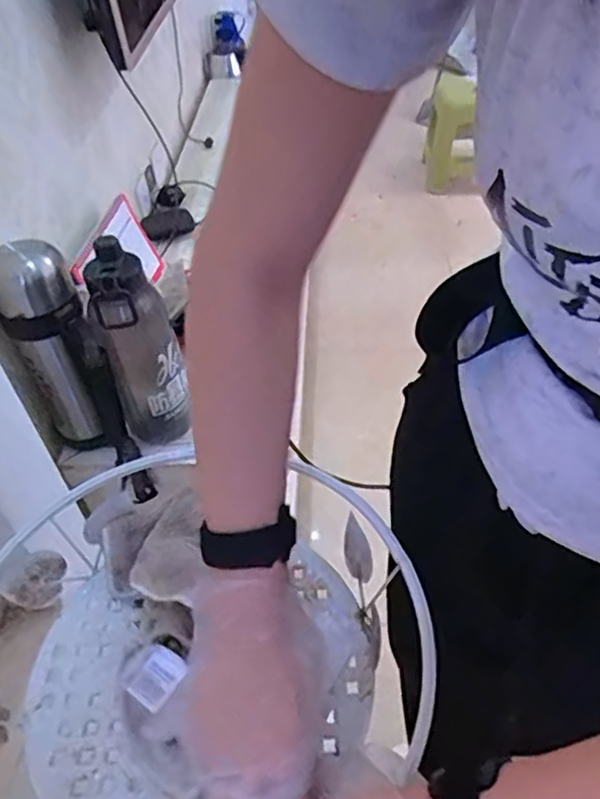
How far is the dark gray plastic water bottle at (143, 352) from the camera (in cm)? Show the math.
Edges: (98, 237), (172, 441)
Actual size ≈ 31.0 cm
Size in the image = sqrt((172 - 98)^2 + (441 - 237)^2) = 217 px
Focal length ≈ 640 px
Depth = focal length * actual size / size in the image = 640 * 31.0 / 217 = 91.4 cm
